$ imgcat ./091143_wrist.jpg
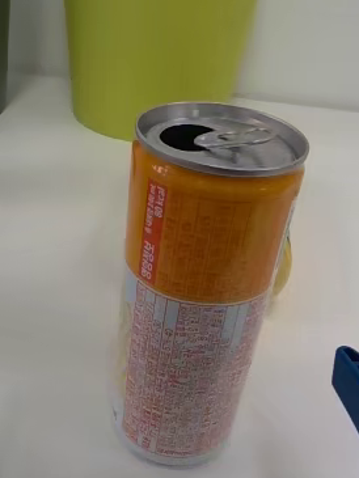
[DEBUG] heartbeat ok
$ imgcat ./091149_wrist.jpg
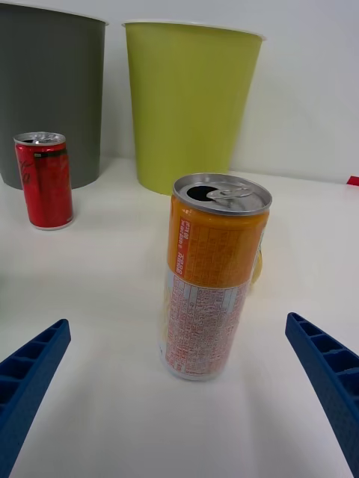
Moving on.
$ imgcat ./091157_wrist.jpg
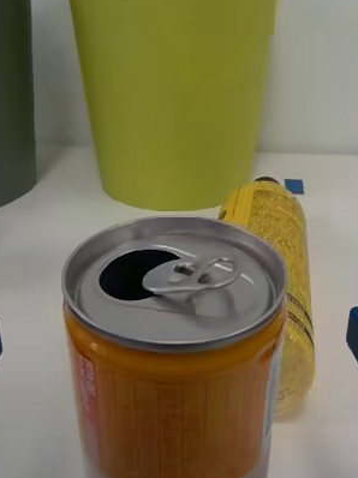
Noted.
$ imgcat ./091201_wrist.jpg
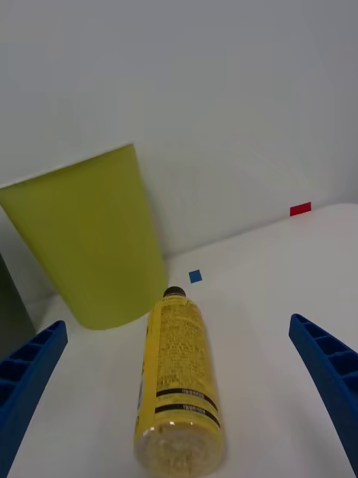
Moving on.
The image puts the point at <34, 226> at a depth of 35.4 centimeters.
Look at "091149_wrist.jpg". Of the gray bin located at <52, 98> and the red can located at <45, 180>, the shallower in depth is the red can.
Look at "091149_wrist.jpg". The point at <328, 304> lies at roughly 28.6 centimeters from the camera.
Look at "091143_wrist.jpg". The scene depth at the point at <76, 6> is 42.7 centimeters.
